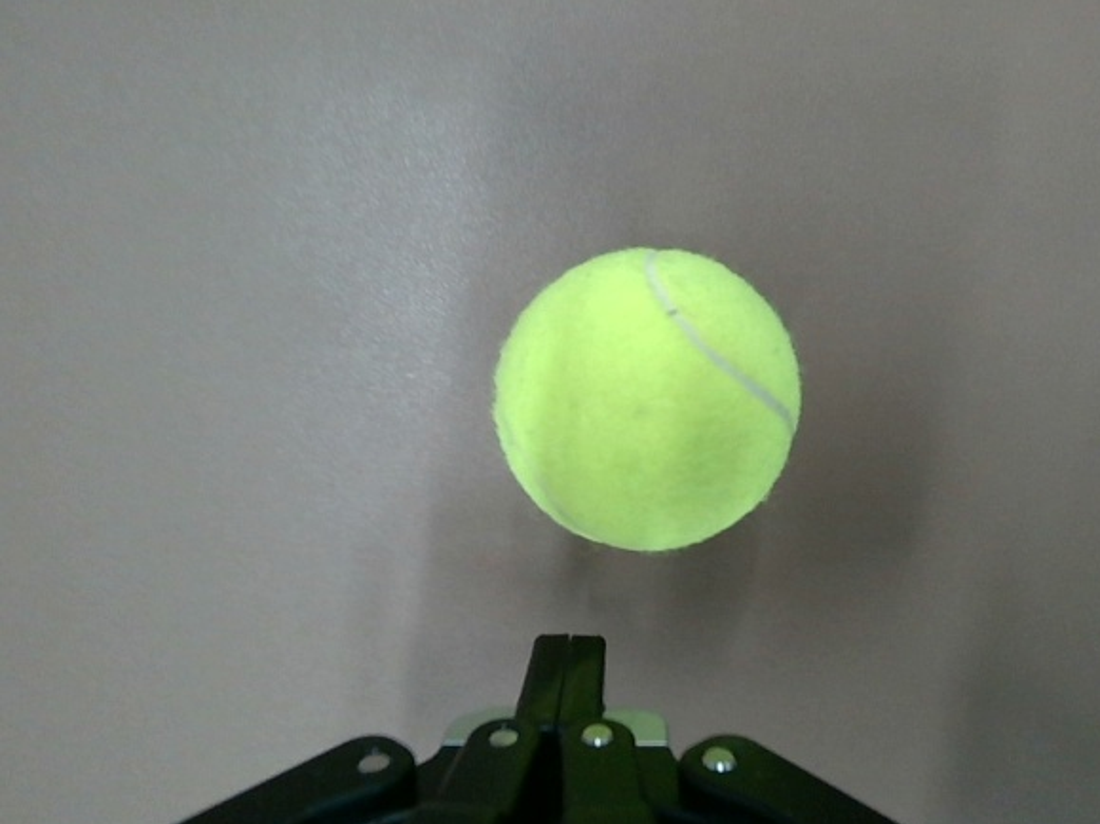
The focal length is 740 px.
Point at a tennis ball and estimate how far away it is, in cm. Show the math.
Location: (648, 392)
Opposite edges: (494, 400), (798, 400)
Span in the image = 798 - 494 = 304 px
Physical span ≈ 5.9 cm
Distance from the camera = focal length · physical span / span in the image = 740 · 5.9 / 304 = 14.4 cm
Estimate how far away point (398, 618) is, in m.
0.185
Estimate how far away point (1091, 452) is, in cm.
19.5
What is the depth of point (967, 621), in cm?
19.7
